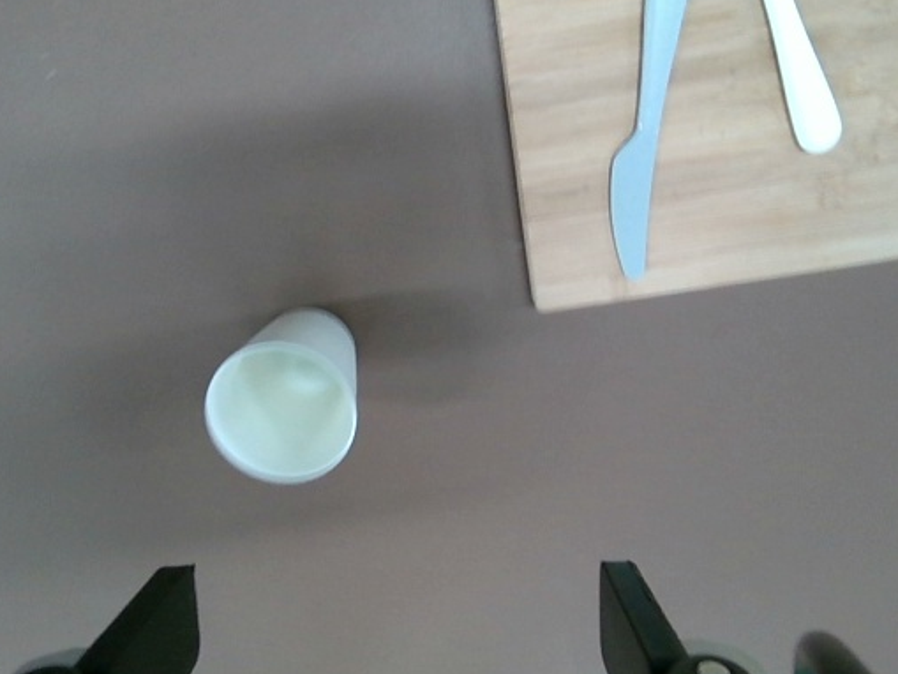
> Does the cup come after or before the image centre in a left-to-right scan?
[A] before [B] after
[A]
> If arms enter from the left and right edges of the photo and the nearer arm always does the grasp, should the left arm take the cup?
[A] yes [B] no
[A]
